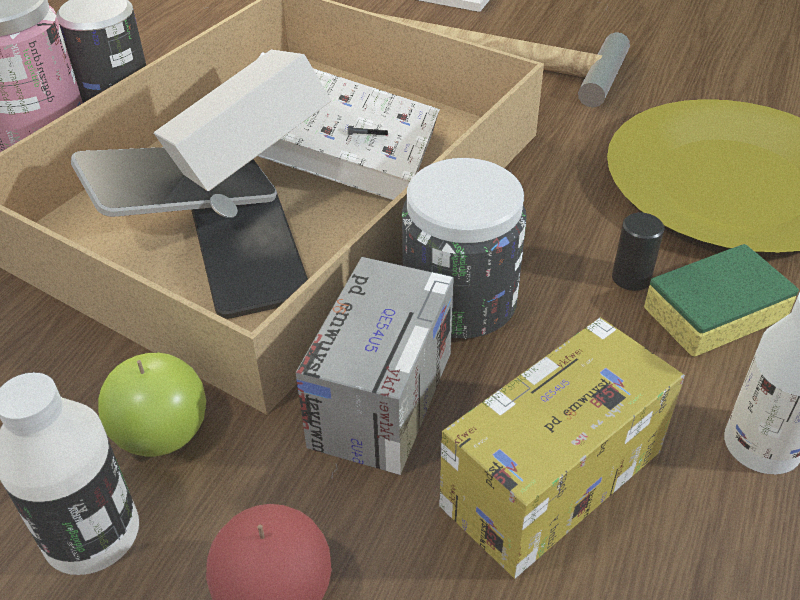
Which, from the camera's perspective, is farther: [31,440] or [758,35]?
[758,35]

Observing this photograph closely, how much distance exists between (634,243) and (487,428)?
0.230 metres

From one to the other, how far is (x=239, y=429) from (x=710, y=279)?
13.94 inches

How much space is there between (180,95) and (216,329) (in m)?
0.356

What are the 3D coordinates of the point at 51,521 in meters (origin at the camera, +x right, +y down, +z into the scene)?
(-0.188, 0.119, 0.473)

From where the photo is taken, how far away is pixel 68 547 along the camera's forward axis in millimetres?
492

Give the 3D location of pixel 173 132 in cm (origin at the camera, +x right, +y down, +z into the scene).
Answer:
(-17.1, -12.7, 66.4)

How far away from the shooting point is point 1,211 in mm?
640

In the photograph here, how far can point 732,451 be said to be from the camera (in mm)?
567

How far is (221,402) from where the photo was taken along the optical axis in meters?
0.604

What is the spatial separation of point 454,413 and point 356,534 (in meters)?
0.112

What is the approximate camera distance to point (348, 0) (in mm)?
1042

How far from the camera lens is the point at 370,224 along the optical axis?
62.3cm

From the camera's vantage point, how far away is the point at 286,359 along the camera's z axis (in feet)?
1.935

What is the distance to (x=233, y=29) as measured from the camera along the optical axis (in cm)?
86.0

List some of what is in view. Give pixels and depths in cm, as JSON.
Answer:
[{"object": "jar", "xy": [468, 238], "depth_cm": 57.5}, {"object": "coin", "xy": [223, 206], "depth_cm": 70.1}]

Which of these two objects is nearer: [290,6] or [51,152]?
[51,152]

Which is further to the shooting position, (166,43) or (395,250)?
(166,43)
